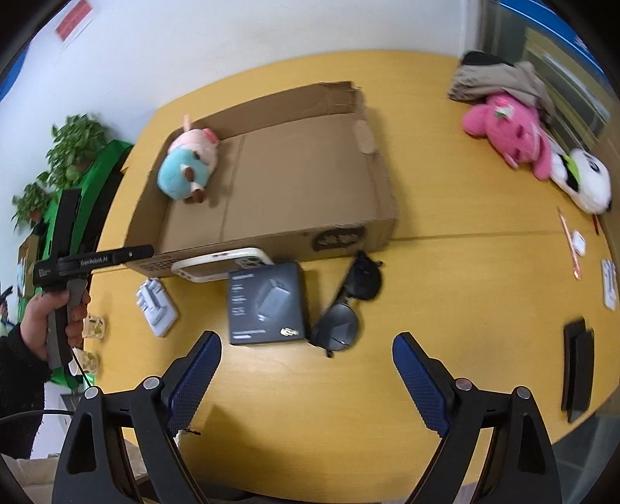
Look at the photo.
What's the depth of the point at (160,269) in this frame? Approximately 353 mm
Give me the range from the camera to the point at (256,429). Approximately 274 mm
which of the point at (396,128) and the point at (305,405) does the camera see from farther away The point at (396,128)
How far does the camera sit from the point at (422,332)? Approximately 277 mm
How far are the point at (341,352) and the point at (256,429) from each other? Approximately 167 mm
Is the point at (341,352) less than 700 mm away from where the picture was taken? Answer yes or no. Yes
